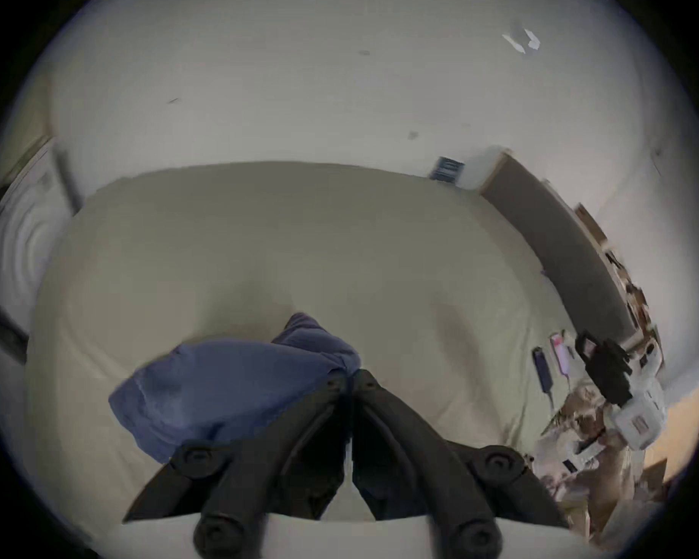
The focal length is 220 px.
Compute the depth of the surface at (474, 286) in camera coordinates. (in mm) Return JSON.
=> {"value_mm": 555}
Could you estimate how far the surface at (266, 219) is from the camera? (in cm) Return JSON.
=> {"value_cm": 51.1}
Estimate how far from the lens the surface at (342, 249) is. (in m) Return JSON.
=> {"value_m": 0.507}
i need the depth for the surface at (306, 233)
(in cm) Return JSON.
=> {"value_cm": 51.2}
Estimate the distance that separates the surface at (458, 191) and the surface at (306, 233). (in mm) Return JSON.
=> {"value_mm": 885}
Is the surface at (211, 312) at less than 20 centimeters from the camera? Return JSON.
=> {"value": false}
